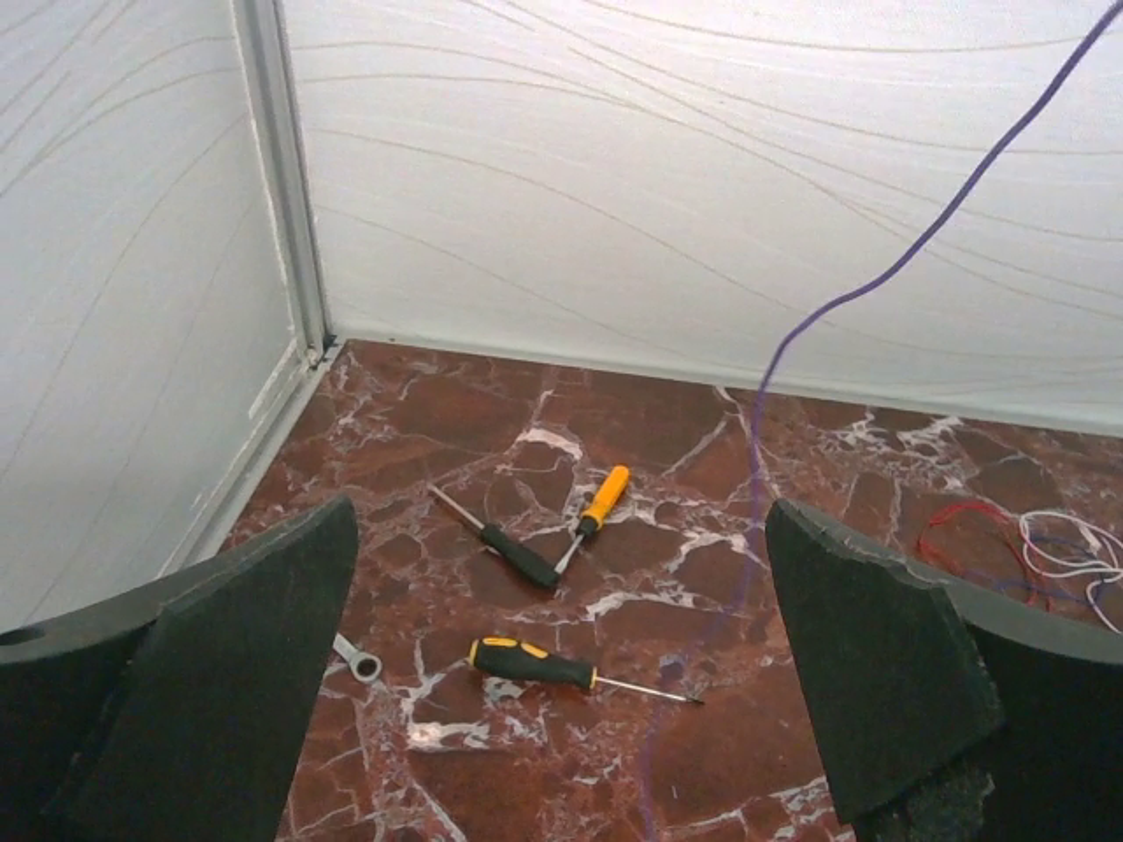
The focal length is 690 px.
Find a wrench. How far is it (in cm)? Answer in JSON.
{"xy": [364, 665], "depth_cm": 45.7}
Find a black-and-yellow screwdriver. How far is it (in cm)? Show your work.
Pixel: (513, 658)
Edge pixels: (470, 649), (680, 701)
Size in the image = √((680 - 470)² + (701 - 649)²) = 216 px
Physical size ≈ 14.4 cm
Distance from the camera = focal length × physical size / size in the image = 690 × 14.4 / 216 = 46.0 cm
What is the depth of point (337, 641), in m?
0.463
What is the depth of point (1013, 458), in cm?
68.1
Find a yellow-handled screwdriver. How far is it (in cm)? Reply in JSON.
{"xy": [615, 483], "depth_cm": 58.8}
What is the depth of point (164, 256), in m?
0.501
